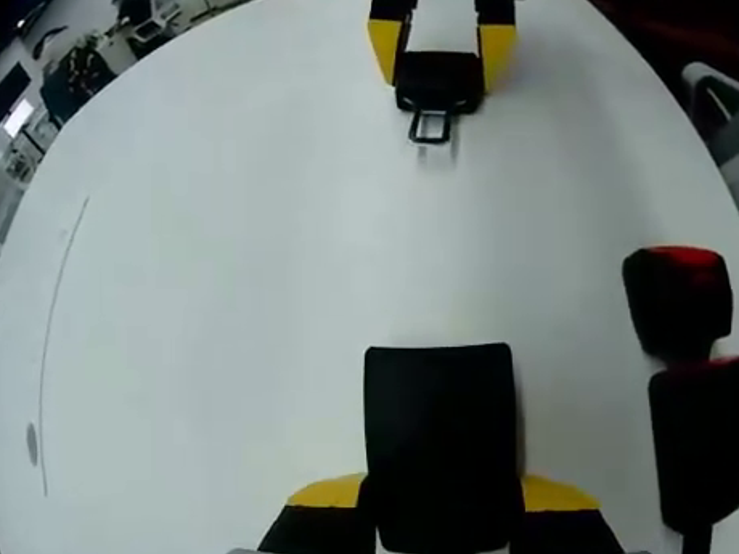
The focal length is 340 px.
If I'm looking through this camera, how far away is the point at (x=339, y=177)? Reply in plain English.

Depth: 18.0 centimetres.

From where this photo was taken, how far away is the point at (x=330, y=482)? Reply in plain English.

Roughly 9.2 centimetres from the viewpoint.

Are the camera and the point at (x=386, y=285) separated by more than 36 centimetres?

no

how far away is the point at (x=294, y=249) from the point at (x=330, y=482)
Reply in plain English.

I get 10.9 centimetres.

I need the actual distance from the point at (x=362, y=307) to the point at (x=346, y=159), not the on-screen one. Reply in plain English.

8.9 centimetres

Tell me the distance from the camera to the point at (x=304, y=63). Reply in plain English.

It's 25.2 centimetres away.

